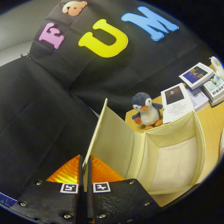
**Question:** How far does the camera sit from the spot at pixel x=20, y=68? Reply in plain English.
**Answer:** It's roughly 55.9 cm from the lens.

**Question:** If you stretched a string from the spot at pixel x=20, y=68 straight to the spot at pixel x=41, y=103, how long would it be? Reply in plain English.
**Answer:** roughly 47.7 cm

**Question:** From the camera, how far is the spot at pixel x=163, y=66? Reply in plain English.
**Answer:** It's 59.6 cm away.

